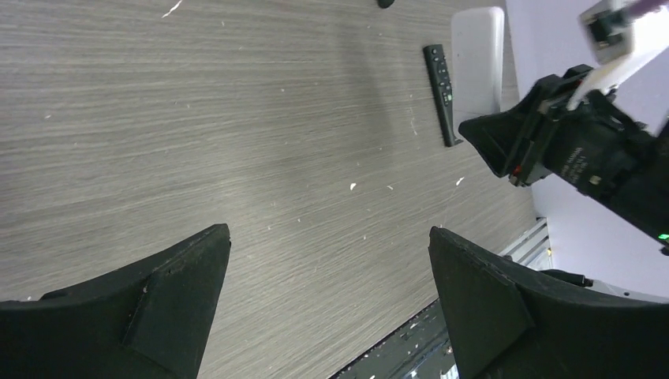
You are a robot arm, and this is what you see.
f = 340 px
1. Roughly how far is the surface at [169, 279] from the surface at [17, 38] in the actual scene? Roughly is fine.
23 cm
2. Roughly how far is the surface at [337, 225] from the surface at [284, 234] in the actual scene? Roughly is fine.
7 cm
3. Roughly how far is the surface at [665, 99] from the surface at [234, 264] in the actual scene? Roughly is fine.
74 cm
